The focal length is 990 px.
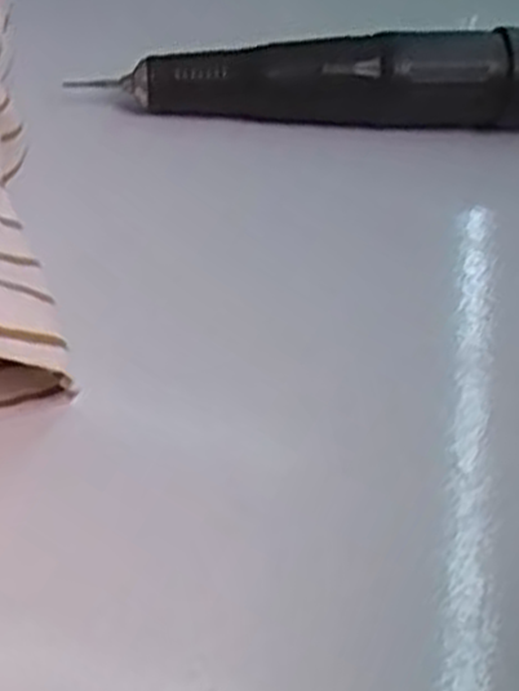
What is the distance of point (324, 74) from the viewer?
298mm

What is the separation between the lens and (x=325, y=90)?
0.981 ft

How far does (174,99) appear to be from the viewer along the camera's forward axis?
298mm

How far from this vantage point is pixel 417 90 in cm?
29.9

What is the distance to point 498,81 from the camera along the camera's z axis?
313mm

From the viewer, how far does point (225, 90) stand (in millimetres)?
297
